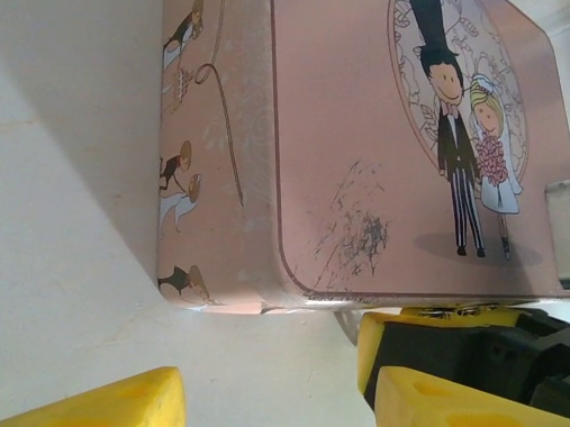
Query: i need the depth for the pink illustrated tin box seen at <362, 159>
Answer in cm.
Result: 15.3 cm
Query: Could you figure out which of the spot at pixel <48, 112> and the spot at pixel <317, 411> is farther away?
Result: the spot at pixel <317, 411>
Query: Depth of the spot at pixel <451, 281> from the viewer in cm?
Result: 17.1 cm
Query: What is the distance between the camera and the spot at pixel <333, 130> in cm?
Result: 14.7 cm
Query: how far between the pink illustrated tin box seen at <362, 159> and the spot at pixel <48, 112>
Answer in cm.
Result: 12.2 cm
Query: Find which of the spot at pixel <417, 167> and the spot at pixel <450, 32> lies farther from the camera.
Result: the spot at pixel <450, 32>
